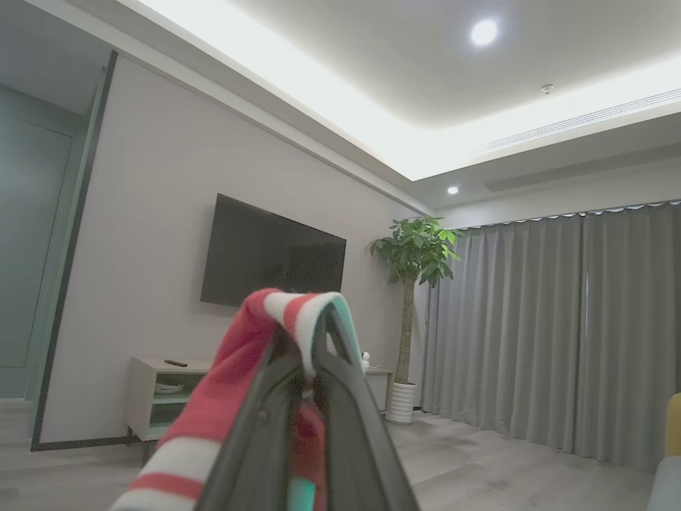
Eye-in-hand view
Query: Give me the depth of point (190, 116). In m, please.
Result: 2.22 m
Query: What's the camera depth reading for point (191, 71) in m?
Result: 2.22 m
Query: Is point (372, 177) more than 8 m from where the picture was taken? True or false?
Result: False
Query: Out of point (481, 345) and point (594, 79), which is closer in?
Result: Point (594, 79)
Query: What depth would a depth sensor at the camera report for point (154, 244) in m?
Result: 2.00 m
